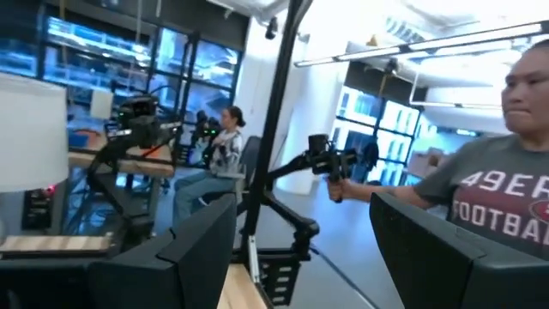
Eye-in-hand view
1. Work out how far the point at (203, 106) is from the camera's viewpoint.
A. 5.0 m
B. 9.5 m
A
2. How far away from the viewer does the point at (159, 183) sit?
A. 3.1 m
B. 2.1 m
B
3. The point at (233, 83) or the point at (376, 287), which one's closer?
A. the point at (233, 83)
B. the point at (376, 287)
B
4. How far away does the point at (271, 54) sit from the point where this was shot?
A. 3.5 m
B. 5.2 m
B
5. what is distance of the point at (455, 111) to the camera
A. 21.1 m
B. 2.6 m
C. 10.5 m
D. 5.2 m
D
